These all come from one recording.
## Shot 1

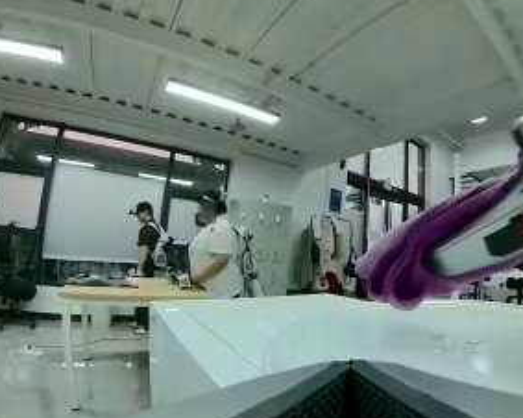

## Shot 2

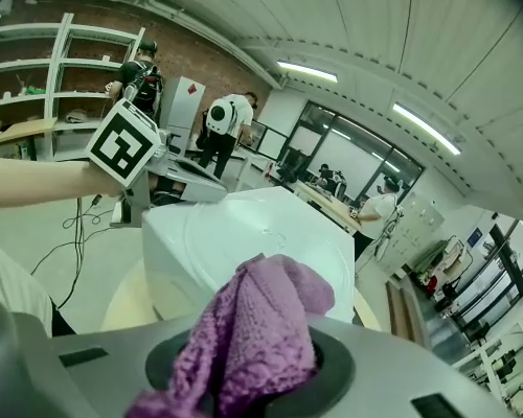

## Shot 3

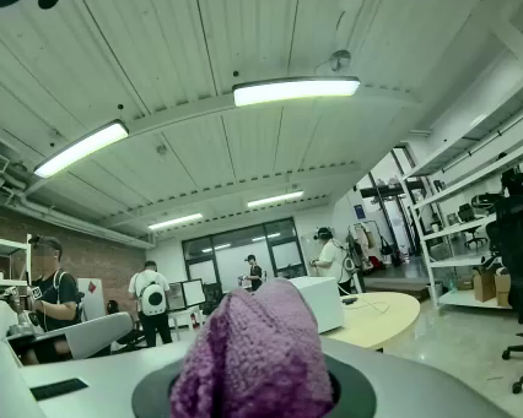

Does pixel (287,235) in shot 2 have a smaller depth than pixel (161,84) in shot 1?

yes

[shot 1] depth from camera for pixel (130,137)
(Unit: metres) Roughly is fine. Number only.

4.3

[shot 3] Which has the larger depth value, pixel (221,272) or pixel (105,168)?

pixel (221,272)

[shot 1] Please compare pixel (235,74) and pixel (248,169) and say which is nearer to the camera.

pixel (235,74)

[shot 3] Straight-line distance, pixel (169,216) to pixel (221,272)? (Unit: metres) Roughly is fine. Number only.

2.2

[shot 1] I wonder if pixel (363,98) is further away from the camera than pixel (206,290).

yes

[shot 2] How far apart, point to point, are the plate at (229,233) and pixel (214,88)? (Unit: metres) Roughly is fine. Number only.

4.1

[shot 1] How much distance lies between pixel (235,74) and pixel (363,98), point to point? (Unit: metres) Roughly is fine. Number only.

1.5

